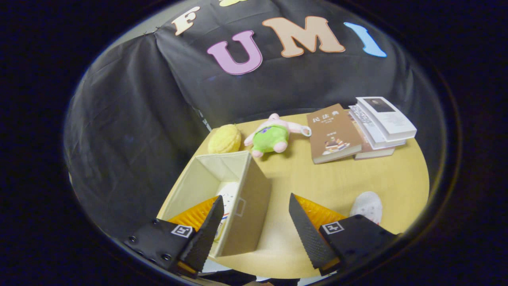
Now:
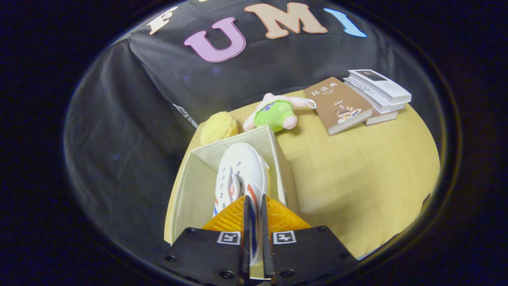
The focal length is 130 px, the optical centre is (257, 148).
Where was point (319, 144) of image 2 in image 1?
[302, 169]
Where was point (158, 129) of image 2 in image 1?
[174, 127]
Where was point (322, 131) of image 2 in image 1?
[309, 158]
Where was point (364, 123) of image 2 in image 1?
[353, 156]
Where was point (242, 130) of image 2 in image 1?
[242, 144]
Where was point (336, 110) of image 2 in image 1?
[326, 141]
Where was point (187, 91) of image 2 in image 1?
[206, 98]
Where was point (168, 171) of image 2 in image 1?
[176, 166]
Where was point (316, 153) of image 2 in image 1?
[296, 177]
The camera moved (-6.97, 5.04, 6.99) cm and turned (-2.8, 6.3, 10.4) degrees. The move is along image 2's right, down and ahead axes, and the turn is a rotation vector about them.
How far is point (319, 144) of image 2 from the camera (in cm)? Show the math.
Match in image 1: (302, 169)
Lens distortion: too large to triangulate
Depth ≈ 34.8 cm
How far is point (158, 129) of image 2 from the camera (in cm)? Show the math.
Match in image 1: (174, 127)
Lens distortion: too large to triangulate
Depth ≈ 62.2 cm
